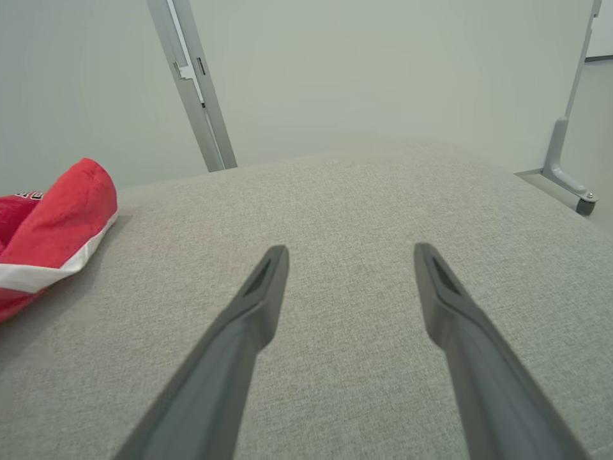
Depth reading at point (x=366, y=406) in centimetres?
18
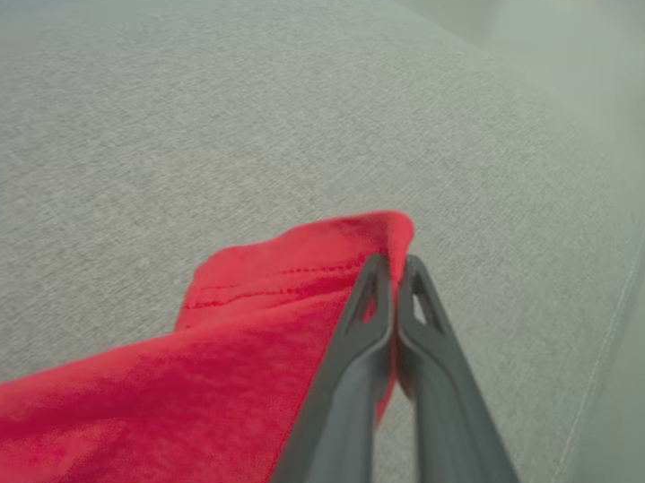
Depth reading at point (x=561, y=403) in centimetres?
23
